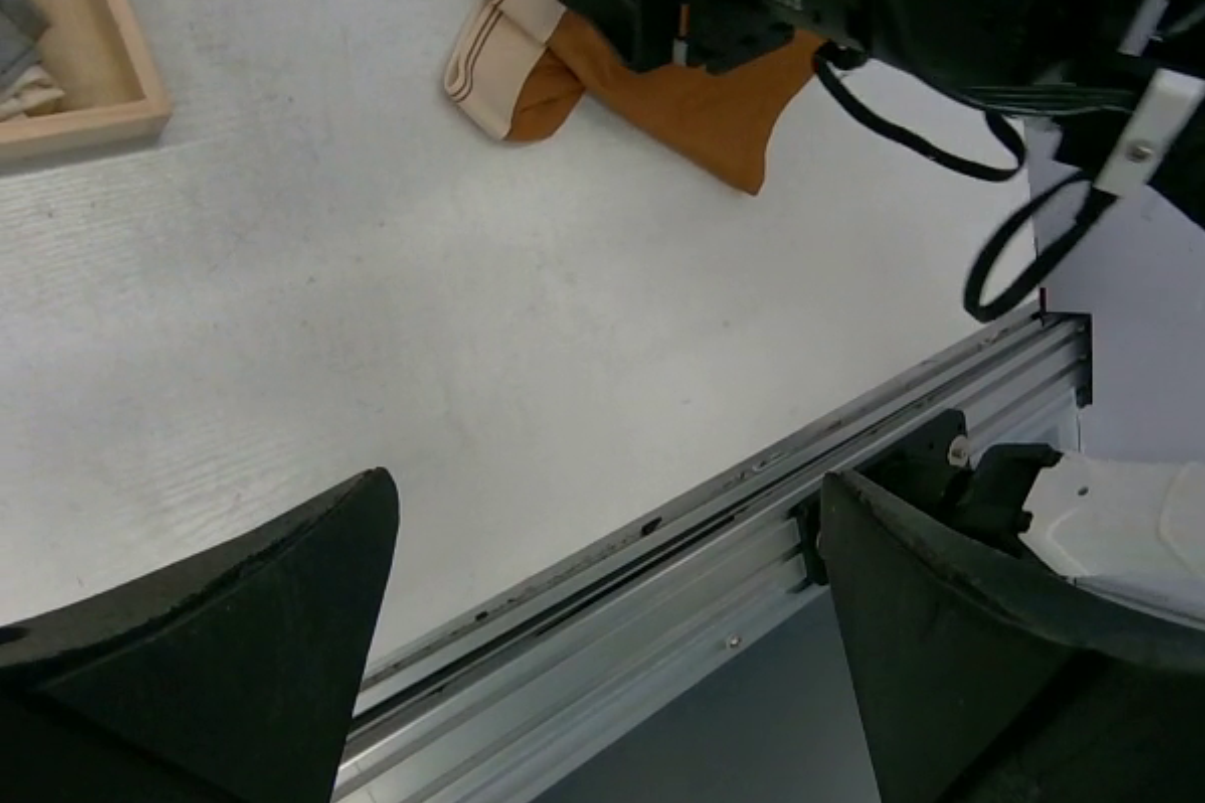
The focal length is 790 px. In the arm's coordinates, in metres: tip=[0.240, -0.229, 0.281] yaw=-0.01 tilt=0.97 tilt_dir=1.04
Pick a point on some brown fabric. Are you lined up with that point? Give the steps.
Brown fabric: pixel (711, 117)
Where the gripper would land if lowered straight down: (293, 387)
Gap right in the image ≈ 0.237 m
Gap up in the image ≈ 0.154 m
Image right, in the arm's axes = (cos(yaw), sin(yaw)) = (cos(-0.01), sin(-0.01)) = (1.000, -0.010)
Image up, in the arm's axes = (-sin(yaw), cos(yaw)) = (0.010, 1.000)
Move = gap right × image right + gap up × image up = 0.237 × (1.000, -0.010) + 0.154 × (0.010, 1.000) = (0.239, 0.152) m
Target = tip + move = (0.240, -0.229) + (0.239, 0.152) = (0.479, -0.077) m
Length of the move = √(0.239² + 0.152²) = 0.283 m
Lined up (within 0.02 m)? 0.283 ≥ 0.02, so no
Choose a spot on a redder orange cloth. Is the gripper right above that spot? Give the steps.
Redder orange cloth: pixel (528, 57)
Where the gripper would land if lowered straight down: (293, 387)
Gap right in the image ≈ 0.110 m
Gap up in the image ≈ 0.163 m
Image right, in the arm's axes = (cos(yaw), sin(yaw)) = (cos(-0.01), sin(-0.01)) = (1.000, -0.010)
Image up, in the arm's axes = (-sin(yaw), cos(yaw)) = (0.010, 1.000)
Move = gap right × image right + gap up × image up = 0.110 × (1.000, -0.010) + 0.163 × (0.010, 1.000) = (0.112, 0.162) m
Target = tip + move = (0.240, -0.229) + (0.112, 0.162) = (0.352, -0.067) m
Length of the move = √(0.112² + 0.162²) = 0.197 m
Lined up (within 0.02 m)? 0.197 ≥ 0.02, so no
